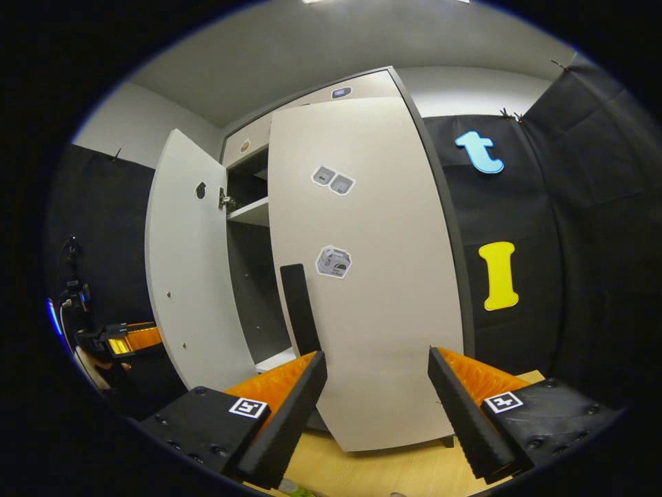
Q1. For this photo, is point (272, 315) or point (486, 230) closer to the camera?
A1. Point (272, 315).

Q2. From where this photo was taken, how far away is point (372, 366)? (in inches)
A2. 11.0 inches.

Q3. Is the distance from the camera to point (292, 250) smaller than the distance from the camera to point (404, 281)?
A3. No.

Q4. What's the camera's distance to point (358, 317)? (in inches)
A4. 11.5 inches.

